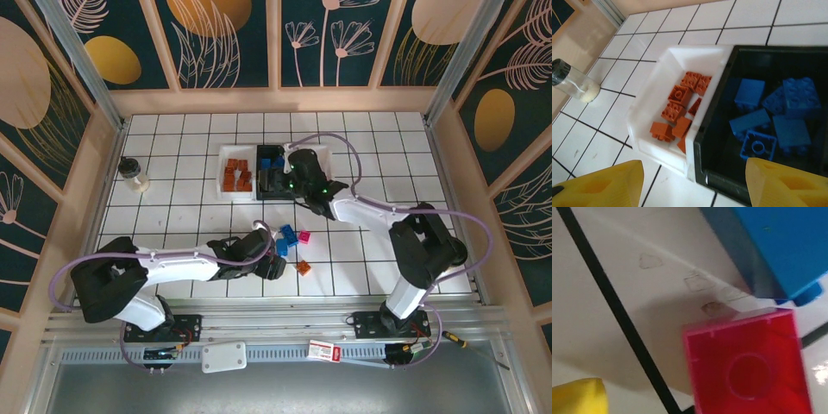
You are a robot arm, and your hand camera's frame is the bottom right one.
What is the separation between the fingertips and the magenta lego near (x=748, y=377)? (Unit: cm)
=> about 0.7 cm
